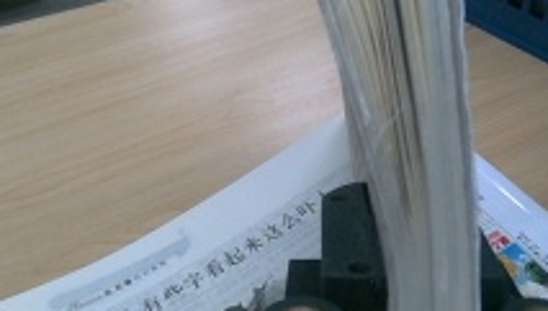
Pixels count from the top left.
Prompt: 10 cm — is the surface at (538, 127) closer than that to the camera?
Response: No.

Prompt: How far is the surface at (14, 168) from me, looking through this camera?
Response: 29 cm.

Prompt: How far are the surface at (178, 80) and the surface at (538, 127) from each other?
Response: 21 cm.

